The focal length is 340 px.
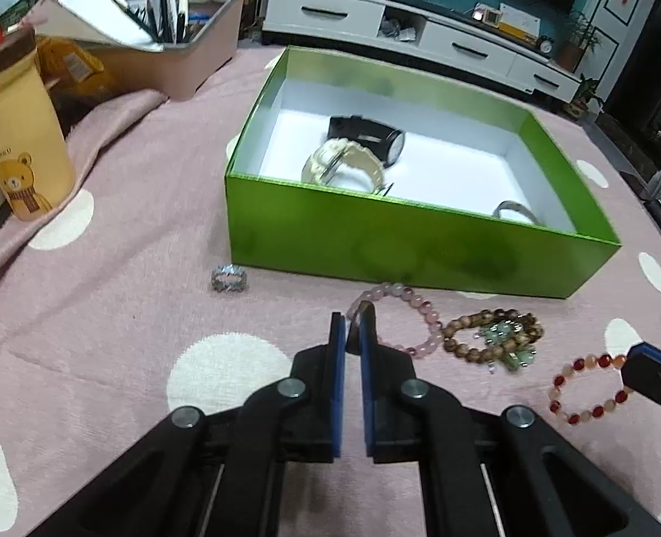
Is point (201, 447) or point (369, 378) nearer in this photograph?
point (201, 447)

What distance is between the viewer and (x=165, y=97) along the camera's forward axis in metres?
0.307

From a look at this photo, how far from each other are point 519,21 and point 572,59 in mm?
485

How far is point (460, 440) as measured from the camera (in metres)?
0.063

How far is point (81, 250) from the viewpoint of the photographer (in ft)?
0.626

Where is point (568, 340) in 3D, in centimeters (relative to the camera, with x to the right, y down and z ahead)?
(18.8, 6.3, 22.1)

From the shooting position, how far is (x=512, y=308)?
0.758 feet

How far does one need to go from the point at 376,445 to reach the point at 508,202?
0.958 ft

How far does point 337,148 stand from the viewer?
0.770 feet

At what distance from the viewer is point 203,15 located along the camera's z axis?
319 millimetres

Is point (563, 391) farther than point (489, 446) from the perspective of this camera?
Yes

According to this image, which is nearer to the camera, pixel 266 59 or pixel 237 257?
pixel 237 257

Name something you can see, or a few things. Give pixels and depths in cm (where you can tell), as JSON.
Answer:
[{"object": "small metal ring", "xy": [229, 279]}, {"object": "yellow bear bottle", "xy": [20, 132]}, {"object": "pink bead bracelet", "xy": [409, 319]}, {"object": "pink dotted cloth", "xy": [101, 326], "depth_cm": 16.8}, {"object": "cream watch", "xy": [346, 157]}, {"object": "green box", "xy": [405, 244], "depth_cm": 19.0}]

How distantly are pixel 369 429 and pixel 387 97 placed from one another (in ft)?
1.052

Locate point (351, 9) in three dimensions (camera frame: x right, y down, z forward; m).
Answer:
(0.088, -1.284, 1.343)

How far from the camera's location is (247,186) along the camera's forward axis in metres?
0.159

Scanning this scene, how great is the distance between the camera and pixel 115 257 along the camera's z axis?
0.196m

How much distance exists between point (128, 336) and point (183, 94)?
0.271 metres
